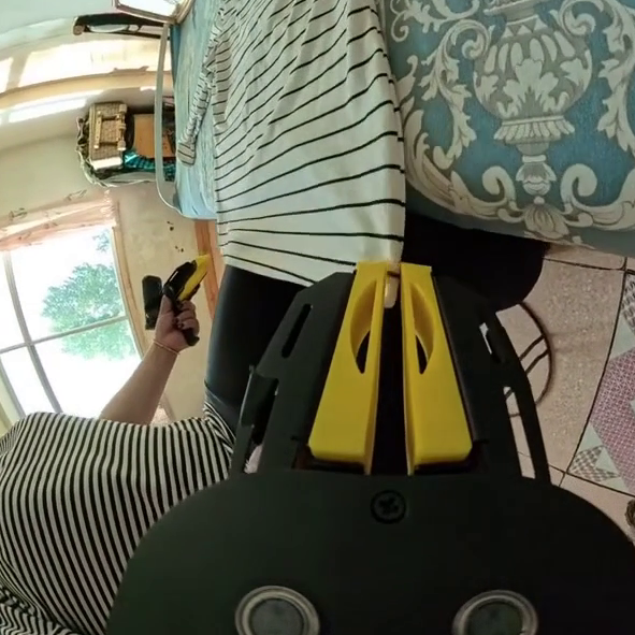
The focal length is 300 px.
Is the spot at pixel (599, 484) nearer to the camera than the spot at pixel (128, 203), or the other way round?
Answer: spot at pixel (599, 484)
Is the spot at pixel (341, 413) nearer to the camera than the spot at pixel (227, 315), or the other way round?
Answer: spot at pixel (341, 413)
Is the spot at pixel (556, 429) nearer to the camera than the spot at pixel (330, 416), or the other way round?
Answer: spot at pixel (330, 416)
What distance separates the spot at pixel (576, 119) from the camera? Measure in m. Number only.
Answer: 0.09
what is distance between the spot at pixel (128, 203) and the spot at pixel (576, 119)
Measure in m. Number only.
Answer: 4.01
